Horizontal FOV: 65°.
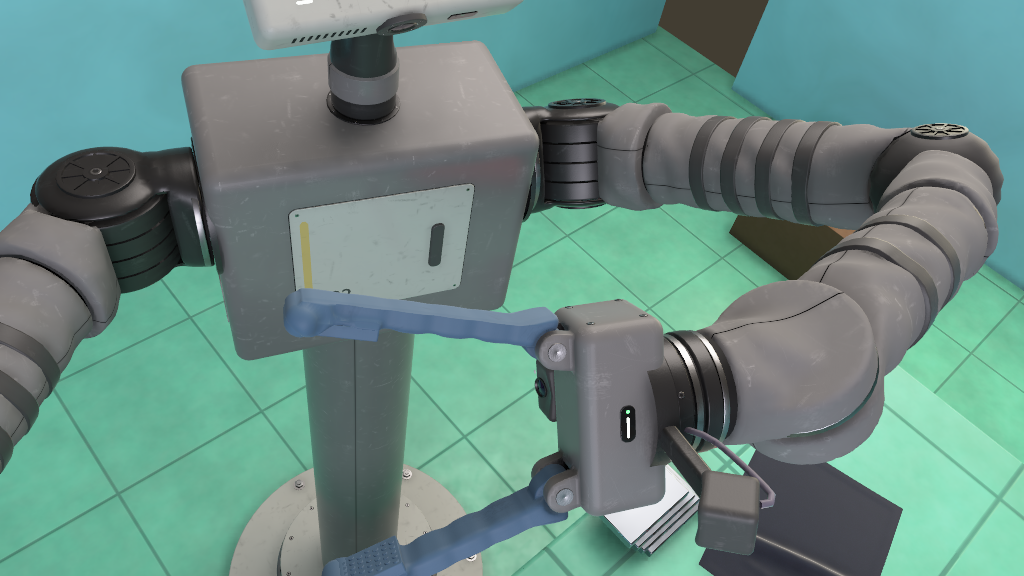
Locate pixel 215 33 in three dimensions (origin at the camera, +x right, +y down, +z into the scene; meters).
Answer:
(-0.729, -0.626, 1.962)

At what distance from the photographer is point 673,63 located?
128.55 inches

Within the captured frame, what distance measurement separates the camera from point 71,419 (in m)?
1.90

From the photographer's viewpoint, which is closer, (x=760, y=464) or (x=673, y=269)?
(x=760, y=464)

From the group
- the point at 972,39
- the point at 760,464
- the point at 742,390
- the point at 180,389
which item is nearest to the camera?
the point at 742,390

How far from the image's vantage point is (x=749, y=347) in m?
0.40

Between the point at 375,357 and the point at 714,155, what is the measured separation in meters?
0.49

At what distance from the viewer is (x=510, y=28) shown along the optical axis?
272.4cm

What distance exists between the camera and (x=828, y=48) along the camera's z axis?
2.82m

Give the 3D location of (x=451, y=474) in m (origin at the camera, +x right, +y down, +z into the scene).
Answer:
(-0.148, 0.456, 1.951)

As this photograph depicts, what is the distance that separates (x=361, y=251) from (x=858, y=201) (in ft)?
1.52

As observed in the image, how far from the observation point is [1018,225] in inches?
102.45

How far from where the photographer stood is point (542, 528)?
1896 millimetres

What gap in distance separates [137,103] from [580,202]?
150.2 cm

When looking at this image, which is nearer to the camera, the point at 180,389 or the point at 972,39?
the point at 180,389

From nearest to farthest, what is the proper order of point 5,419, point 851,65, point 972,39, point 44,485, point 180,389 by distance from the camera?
point 5,419, point 44,485, point 180,389, point 972,39, point 851,65

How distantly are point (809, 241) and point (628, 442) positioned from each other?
221.9cm

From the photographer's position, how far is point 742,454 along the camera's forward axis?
1.19m

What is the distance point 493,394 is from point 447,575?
516 millimetres

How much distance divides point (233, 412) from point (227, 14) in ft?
3.20

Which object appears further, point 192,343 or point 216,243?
point 192,343

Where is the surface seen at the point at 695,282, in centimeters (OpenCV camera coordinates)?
(57.2, -1.7, 248.8)

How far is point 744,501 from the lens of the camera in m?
0.32
